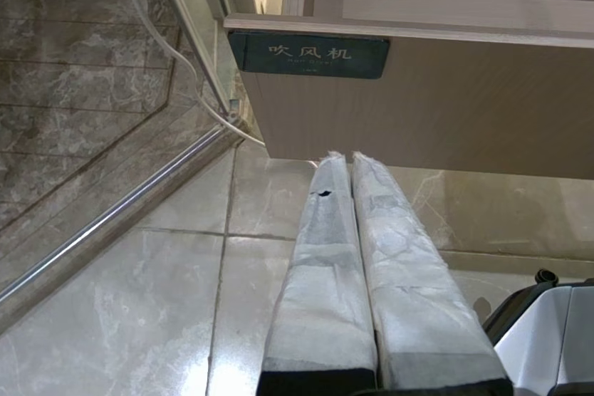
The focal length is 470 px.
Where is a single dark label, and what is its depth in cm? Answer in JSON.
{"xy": [310, 55], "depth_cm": 28.9}
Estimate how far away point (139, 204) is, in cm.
68.1
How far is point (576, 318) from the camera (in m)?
0.428
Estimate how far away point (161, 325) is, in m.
0.665
